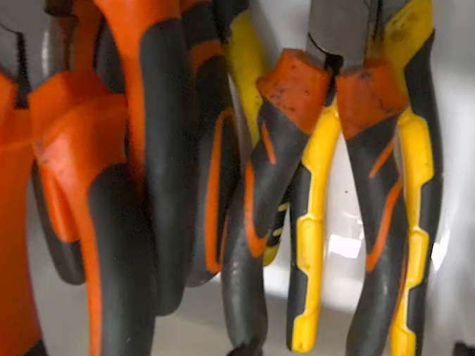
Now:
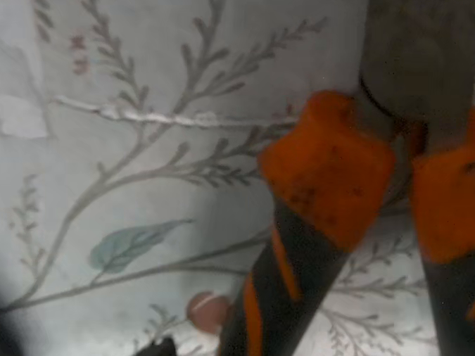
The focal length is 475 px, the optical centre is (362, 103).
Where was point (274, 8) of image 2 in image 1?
out of view
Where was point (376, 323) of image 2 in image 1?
out of view
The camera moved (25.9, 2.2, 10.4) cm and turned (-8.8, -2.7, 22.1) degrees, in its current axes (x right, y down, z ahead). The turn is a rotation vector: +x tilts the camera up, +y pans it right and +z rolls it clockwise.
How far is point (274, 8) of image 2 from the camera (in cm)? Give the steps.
Same point in image 1: out of view, so can't triangulate
Depth by eye ≈ 7.9 cm
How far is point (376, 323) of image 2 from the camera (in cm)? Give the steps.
Same point in image 1: out of view, so can't triangulate
Depth by eye ≈ 10.5 cm
